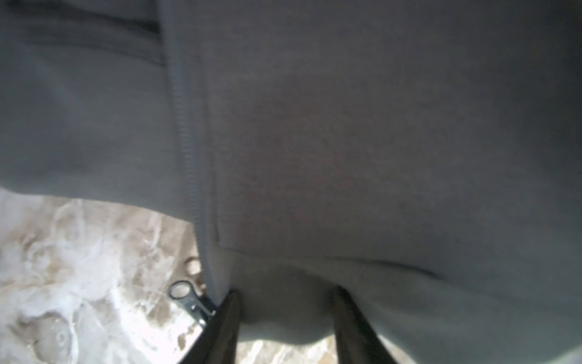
How far apart are the spot at pixel column 317, row 295 and the spot at pixel column 70, row 201 in real space, point to point?
=> 4.6 inches
Depth to the spot at pixel column 70, row 201, please.
=> 3.6 inches
depth of the spot at pixel column 317, row 295
=> 3.5 inches
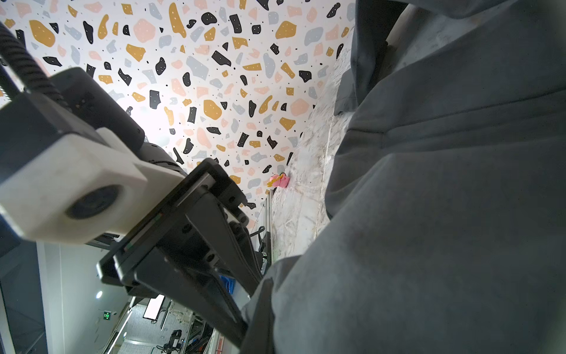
How far apart are the spot at pixel column 261, row 83 and the spot at pixel column 313, row 89 in real space, point to point?
=> 6.7 inches
Depth to the spot at pixel column 142, row 279, please.
=> 4.6 inches
depth of the spot at pixel column 313, row 89
=> 25.4 inches
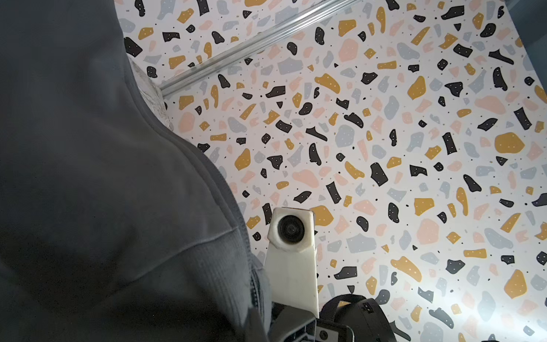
How far apart are the spot at pixel column 198, row 73 and the spot at pixel column 396, row 326 in real space, point to point?
=> 32.4 inches
Depth to the spot at pixel column 469, row 293, please.
=> 26.0 inches
depth of the spot at pixel column 203, row 143
=> 28.1 inches
